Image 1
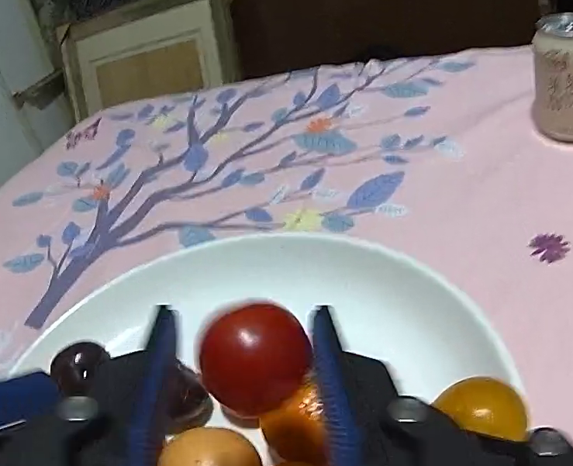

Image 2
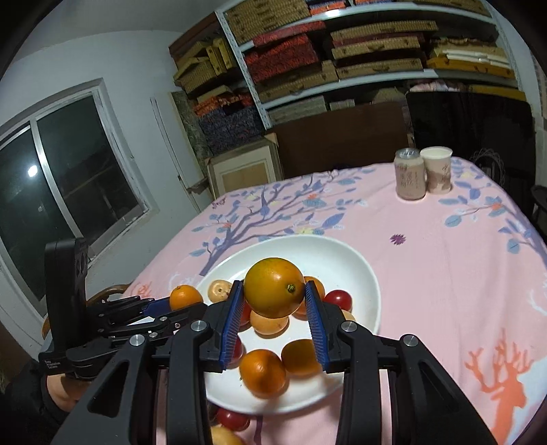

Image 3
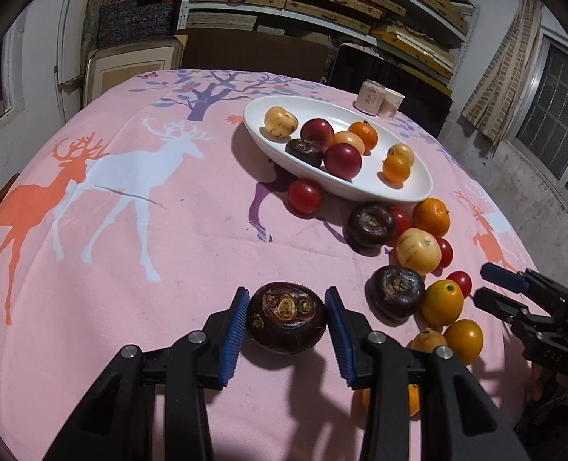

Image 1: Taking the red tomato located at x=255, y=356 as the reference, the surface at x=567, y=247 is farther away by 8.1 cm.
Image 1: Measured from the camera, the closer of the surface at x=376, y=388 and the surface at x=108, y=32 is the surface at x=376, y=388.
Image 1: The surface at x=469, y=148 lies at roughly 36.0 cm from the camera.
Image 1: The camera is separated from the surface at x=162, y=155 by 48.9 cm.
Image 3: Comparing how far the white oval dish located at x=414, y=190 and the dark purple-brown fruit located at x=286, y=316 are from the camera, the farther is the white oval dish.
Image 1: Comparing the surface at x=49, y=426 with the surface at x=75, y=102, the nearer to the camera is the surface at x=49, y=426.
